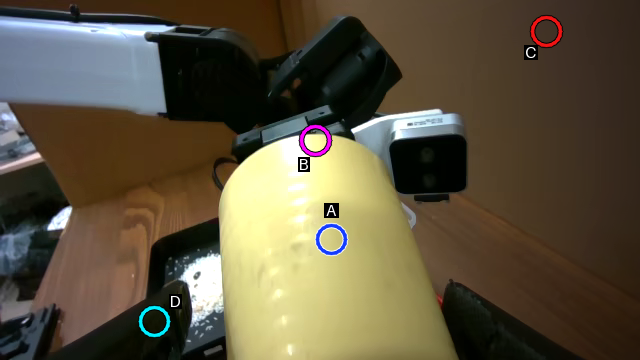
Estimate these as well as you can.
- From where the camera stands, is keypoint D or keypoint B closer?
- keypoint D
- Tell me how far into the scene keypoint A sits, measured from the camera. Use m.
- 0.081 m
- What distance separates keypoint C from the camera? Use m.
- 0.372 m
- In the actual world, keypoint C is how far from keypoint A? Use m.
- 0.434 m
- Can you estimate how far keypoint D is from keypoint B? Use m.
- 0.067 m
